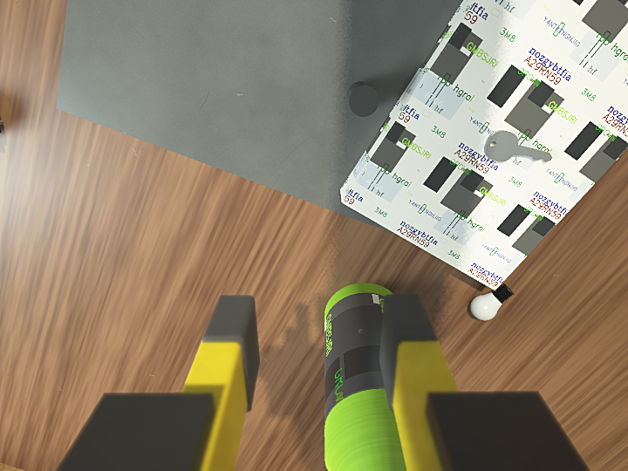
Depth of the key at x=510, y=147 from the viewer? 252 millimeters
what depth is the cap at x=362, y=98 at 242 millimeters
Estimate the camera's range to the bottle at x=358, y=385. 235 millimeters
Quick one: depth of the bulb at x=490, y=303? 319 millimeters
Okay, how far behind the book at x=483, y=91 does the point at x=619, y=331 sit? 106 millimeters
